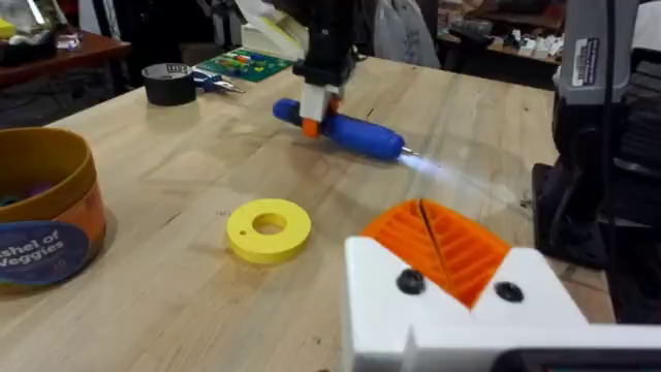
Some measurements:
Depth to the screwdriver at (346, 131), please. A rough figure will do. Use a full sentence. Answer: The screwdriver at (346, 131) appears at a camera distance of 55 centimeters.
Depth reading at the point at (541, 148)? A rough figure will do. Use a full sentence. Answer: Along the camera's viewing axis, the point at (541, 148) is 62 centimeters out.
distance the point at (269, 138) and the screwdriver at (346, 131)
A rough figure will do. Use a full sentence. Answer: Measured in 3D, the distance from the point at (269, 138) to the screwdriver at (346, 131) is 13 centimeters.
Work out whether the point at (437, 194) or the point at (494, 55) is the more distant one. Use a full sentence. Answer: Between the point at (437, 194) and the point at (494, 55), the one lying at greater depth is the point at (494, 55).
Given the point at (269, 138) and the point at (142, 316), return the one farther from the camera. Use a full sentence. Answer: Ranking the point at (269, 138) and the point at (142, 316) by depth, the farther comes out as the point at (269, 138).
If you measured straight from the point at (541, 148) to the point at (494, 55) with a ruler, what would you get? A rough figure will do. Use a full sentence. Answer: The vector from the point at (541, 148) to the point at (494, 55) has a length of 145 centimeters.
